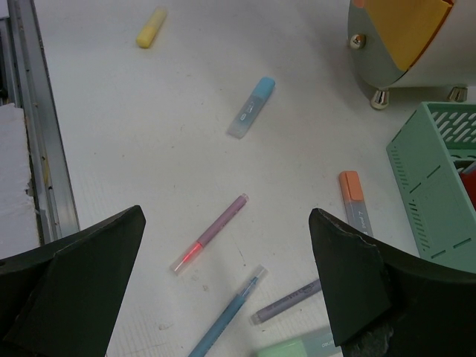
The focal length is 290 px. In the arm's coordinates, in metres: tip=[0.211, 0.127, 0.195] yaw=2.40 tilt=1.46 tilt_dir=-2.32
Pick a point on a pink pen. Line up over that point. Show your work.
Pink pen: pixel (210, 232)
Where the gripper would land: (220, 293)
Error right in the picture ~ -0.015 m
Error up in the picture ~ 0.064 m
Picture right, in the arm's axes = (cos(yaw), sin(yaw)) = (cos(2.40), sin(2.40)) = (-0.737, 0.675)
Picture up, in the arm's axes = (-sin(yaw), cos(yaw)) = (-0.675, -0.737)
Move = error right * picture right + error up * picture up = -0.015 * (-0.737, 0.675) + 0.064 * (-0.675, -0.737) = (-0.032, -0.057) m
Goal = tip + move = (0.211, 0.127) + (-0.032, -0.057) = (0.179, 0.070) m
Length of the move = sqrt((-0.032)**2 + (-0.057)**2) = 0.065 m
Lined up before the move (within 0.02 m)? 0.065 >= 0.02, so no
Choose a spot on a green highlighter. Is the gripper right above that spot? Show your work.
Green highlighter: pixel (305, 345)
Where the gripper would land: (220, 293)
Error right in the picture ~ 0.079 m
Error up in the picture ~ -0.048 m
Picture right, in the arm's axes = (cos(yaw), sin(yaw)) = (cos(2.40), sin(2.40)) = (-0.737, 0.675)
Picture up, in the arm's axes = (-sin(yaw), cos(yaw)) = (-0.675, -0.737)
Move = error right * picture right + error up * picture up = 0.079 * (-0.737, 0.675) + (-0.048) * (-0.675, -0.737) = (-0.026, 0.089) m
Goal = tip + move = (0.211, 0.127) + (-0.026, 0.089) = (0.185, 0.216) m
Length of the move = sqrt((-0.026)**2 + 0.089**2) = 0.093 m
Lined up (within 0.02 m)? 0.093 >= 0.02, so no
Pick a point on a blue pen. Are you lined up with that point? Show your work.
Blue pen: pixel (227, 312)
Where the gripper would land: (220, 293)
Error right in the picture ~ 0.006 m
Error up in the picture ~ -0.020 m
Picture right, in the arm's axes = (cos(yaw), sin(yaw)) = (cos(2.40), sin(2.40)) = (-0.737, 0.675)
Picture up, in the arm's axes = (-sin(yaw), cos(yaw)) = (-0.675, -0.737)
Move = error right * picture right + error up * picture up = 0.006 * (-0.737, 0.675) + (-0.020) * (-0.675, -0.737) = (0.009, 0.019) m
Goal = tip + move = (0.211, 0.127) + (0.009, 0.019) = (0.220, 0.146) m
Length of the move = sqrt(0.009**2 + 0.019**2) = 0.021 m
Lined up (within 0.02 m)? 0.021 >= 0.02, so no
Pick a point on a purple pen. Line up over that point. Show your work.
Purple pen: pixel (285, 300)
Where the gripper would land: (220, 293)
Error right in the picture ~ 0.065 m
Error up in the picture ~ -0.008 m
Picture right, in the arm's axes = (cos(yaw), sin(yaw)) = (cos(2.40), sin(2.40)) = (-0.737, 0.675)
Picture up, in the arm's axes = (-sin(yaw), cos(yaw)) = (-0.675, -0.737)
Move = error right * picture right + error up * picture up = 0.065 * (-0.737, 0.675) + (-0.008) * (-0.675, -0.737) = (-0.043, 0.050) m
Goal = tip + move = (0.211, 0.127) + (-0.043, 0.050) = (0.168, 0.177) m
Length of the move = sqrt((-0.043)**2 + 0.050**2) = 0.066 m
Lined up before the move (within 0.02 m)? 0.066 >= 0.02, so no
